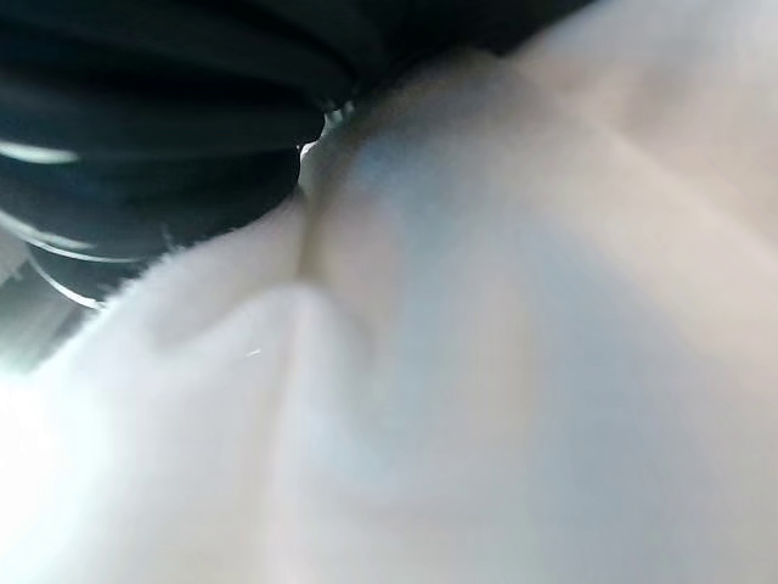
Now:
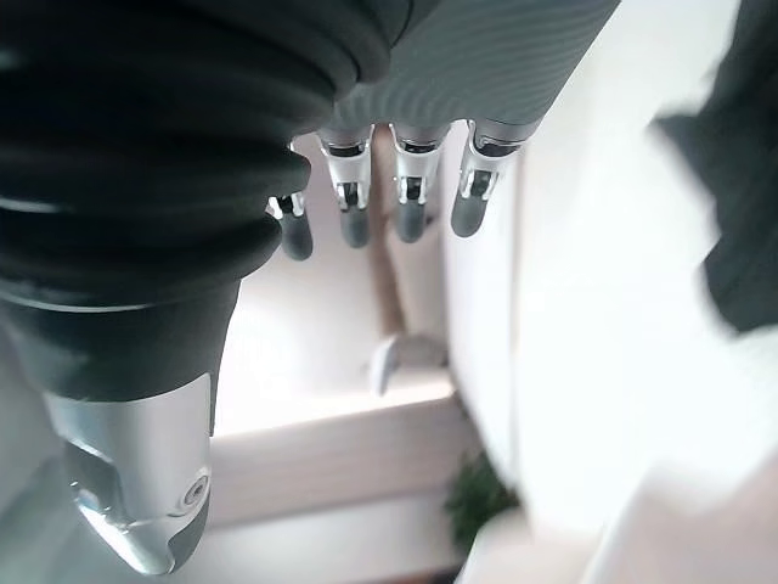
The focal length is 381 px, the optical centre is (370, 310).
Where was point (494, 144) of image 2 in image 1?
moved
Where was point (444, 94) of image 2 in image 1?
moved
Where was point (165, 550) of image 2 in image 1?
moved
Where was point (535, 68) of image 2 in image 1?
moved
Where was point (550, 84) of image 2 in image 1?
moved
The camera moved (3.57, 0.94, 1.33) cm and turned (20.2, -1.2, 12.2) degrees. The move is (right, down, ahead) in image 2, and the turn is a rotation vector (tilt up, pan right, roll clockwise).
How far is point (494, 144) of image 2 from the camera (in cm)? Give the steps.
In image 1: it moved, so can't triangulate
Estimated depth ≈ 10.5 cm
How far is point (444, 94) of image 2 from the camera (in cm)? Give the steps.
In image 1: it moved, so can't triangulate
Estimated depth ≈ 8.3 cm
